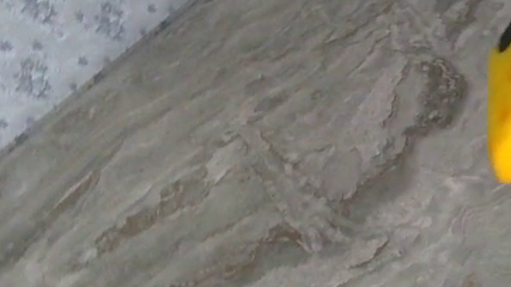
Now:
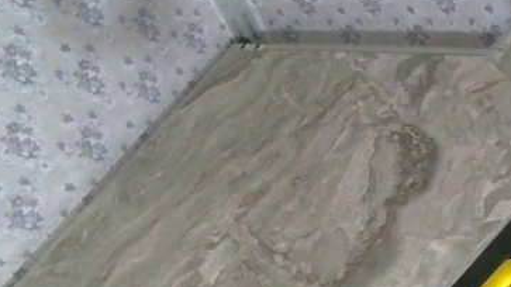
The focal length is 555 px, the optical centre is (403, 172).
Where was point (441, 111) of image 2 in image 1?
[476, 50]
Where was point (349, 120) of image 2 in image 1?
[380, 43]
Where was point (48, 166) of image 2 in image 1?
[63, 35]
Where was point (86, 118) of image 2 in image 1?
out of view
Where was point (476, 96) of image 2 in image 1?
out of view
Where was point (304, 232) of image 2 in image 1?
[318, 147]
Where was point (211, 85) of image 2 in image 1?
out of view
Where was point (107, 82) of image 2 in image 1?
out of view
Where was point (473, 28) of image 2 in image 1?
out of view
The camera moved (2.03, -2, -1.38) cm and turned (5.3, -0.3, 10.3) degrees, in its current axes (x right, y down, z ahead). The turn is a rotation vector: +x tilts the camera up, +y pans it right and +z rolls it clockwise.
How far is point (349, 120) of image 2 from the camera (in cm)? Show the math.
Match in image 1: (380, 43)
Lens distortion: small
Corrected for the turn = (380, 43) rotated by (-5.3, 0.3, -10.3) degrees = (365, 102)
Disparity in y = 102 - 120 = -18 px
Pixels from centre = 102 - 172 = -70 px
Depth = (focal length * move down - pixels from centre * move ahead) / disparity = (555 * (-2) - (-70) * (-1.38)) / (-18) = (-1110 - 96.6) / (-18) = -1206.6 / (-18) = 67.0 cm
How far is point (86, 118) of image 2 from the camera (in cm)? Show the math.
Match in image 1: out of view, so can't triangulate
Estimated depth ≈ 70.5 cm
